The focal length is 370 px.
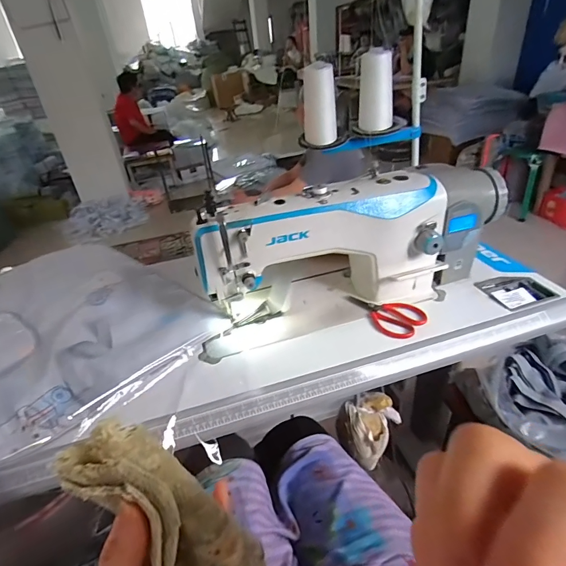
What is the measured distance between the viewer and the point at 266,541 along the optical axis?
1.754 ft

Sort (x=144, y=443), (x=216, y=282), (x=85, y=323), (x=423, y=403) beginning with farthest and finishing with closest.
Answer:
(x=423, y=403) > (x=85, y=323) > (x=216, y=282) > (x=144, y=443)

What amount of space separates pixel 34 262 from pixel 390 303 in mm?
928

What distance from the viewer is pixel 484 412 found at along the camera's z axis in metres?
0.83

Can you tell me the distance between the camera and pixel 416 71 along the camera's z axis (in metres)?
0.84

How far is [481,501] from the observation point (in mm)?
119

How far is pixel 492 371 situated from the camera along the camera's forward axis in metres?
0.80

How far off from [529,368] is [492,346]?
0.12 metres

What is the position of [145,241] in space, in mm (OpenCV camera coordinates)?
(-407, -123, 1101)

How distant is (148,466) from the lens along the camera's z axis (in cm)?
22.6

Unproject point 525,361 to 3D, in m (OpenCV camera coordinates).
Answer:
(0.524, 0.170, 0.804)

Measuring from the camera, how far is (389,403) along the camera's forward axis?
76.9cm

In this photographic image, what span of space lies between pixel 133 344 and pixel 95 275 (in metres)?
0.31

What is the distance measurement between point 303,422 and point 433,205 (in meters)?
0.49

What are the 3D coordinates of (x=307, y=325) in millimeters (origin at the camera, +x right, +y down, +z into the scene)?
(47, 81, 719)

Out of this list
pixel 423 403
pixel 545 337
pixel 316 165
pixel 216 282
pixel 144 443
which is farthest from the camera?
pixel 316 165

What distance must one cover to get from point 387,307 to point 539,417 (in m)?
0.37

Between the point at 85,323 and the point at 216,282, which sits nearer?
the point at 216,282

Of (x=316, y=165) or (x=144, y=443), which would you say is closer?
(x=144, y=443)

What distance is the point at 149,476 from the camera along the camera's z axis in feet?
0.73

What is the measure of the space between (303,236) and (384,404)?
39.8cm

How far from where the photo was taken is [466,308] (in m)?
0.70

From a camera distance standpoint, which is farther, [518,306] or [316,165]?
[316,165]
